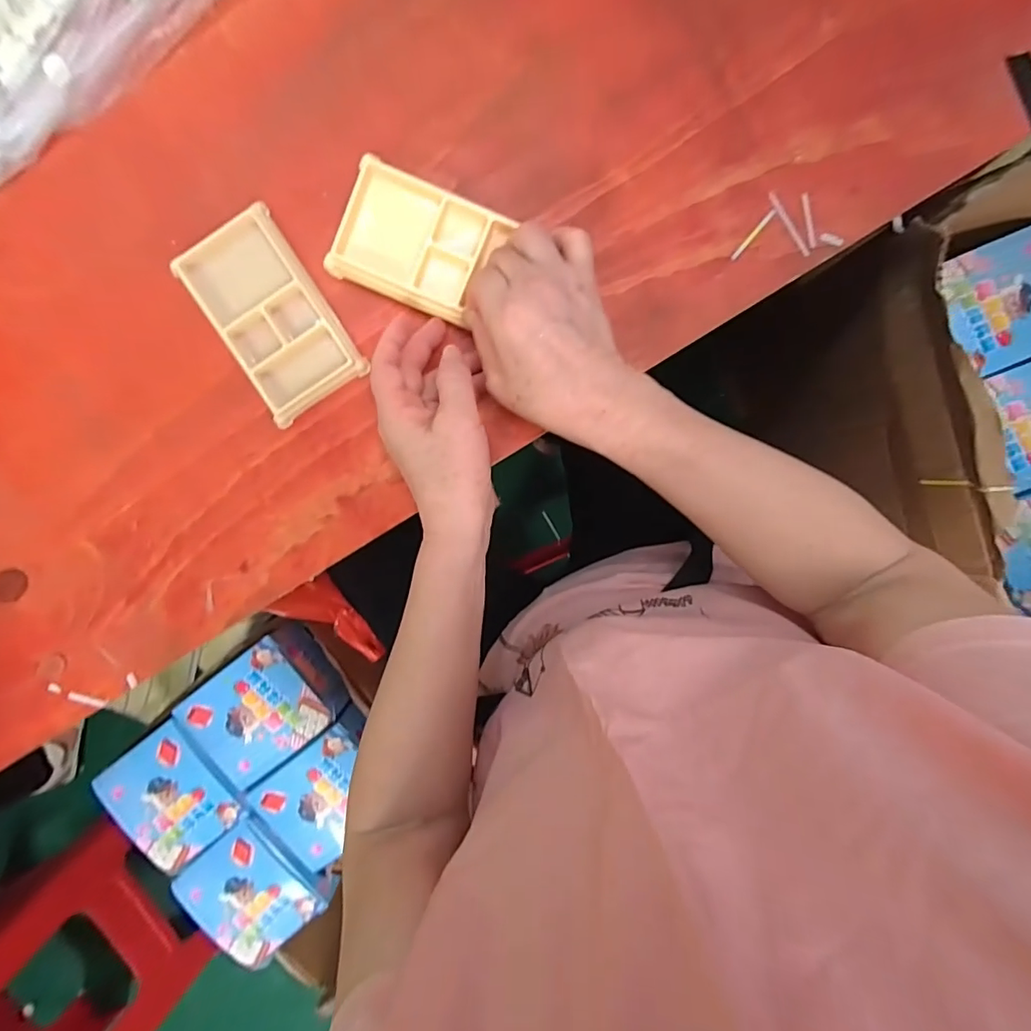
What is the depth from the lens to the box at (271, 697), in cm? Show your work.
Opposite edges: (202, 754), (326, 655)
Physical size across the line of sight ≈ 21.4 cm
Size in pixels = √((326 - 202)² + (754 - 655)²) = 159 px
Focal length ≈ 530 px
Depth = focal length · physical size / size in pixels = 530 · 21.4 / 159 = 71.3 cm
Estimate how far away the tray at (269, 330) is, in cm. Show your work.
Opposite edges: (214, 231), (327, 396)
Physical size across the line of sight ≈ 14.3 cm
Size in pixels = √((327 - 214)² + (396 - 231)²) = 200 px
Depth = focal length · physical size / size in pixels = 530 · 14.3 / 200 = 37.9 cm
